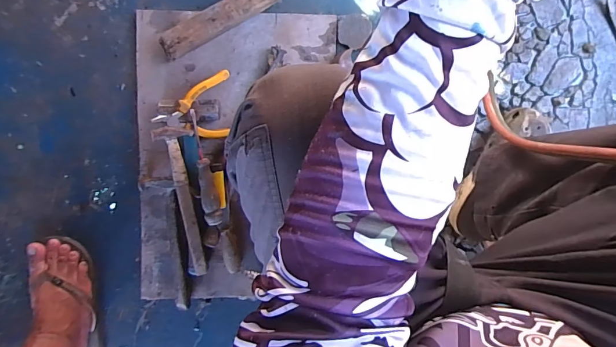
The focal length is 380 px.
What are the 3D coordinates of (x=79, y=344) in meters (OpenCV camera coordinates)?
(-0.419, 0.311, 0.693)

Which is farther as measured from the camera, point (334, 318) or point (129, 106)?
point (129, 106)

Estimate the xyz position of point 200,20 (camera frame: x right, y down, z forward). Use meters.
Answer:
(-0.183, -0.259, 0.620)

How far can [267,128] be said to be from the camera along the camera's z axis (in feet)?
0.859

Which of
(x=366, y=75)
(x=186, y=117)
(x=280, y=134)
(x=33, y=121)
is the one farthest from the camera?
(x=33, y=121)

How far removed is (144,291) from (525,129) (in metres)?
0.757

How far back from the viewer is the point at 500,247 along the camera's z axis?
0.520m

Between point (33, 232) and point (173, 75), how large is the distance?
402 mm

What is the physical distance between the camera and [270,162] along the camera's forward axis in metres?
0.265

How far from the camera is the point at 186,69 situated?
0.670 m

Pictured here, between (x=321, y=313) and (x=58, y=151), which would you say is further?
(x=58, y=151)

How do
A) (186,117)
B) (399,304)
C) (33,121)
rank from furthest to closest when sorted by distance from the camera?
(33,121)
(186,117)
(399,304)

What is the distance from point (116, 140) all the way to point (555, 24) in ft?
2.828

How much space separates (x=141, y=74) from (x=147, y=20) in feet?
0.313

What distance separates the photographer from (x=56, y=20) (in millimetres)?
666

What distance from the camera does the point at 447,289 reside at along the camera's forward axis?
398 mm

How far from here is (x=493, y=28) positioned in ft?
0.575

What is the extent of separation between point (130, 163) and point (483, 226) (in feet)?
2.182

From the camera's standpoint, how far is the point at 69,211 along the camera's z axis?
702 millimetres

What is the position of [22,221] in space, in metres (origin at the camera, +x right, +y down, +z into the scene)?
(-0.539, 0.090, 0.697)

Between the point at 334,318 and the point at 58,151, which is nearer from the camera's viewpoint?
the point at 334,318

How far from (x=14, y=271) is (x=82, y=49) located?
43.4 centimetres

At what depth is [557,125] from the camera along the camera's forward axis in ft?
2.496
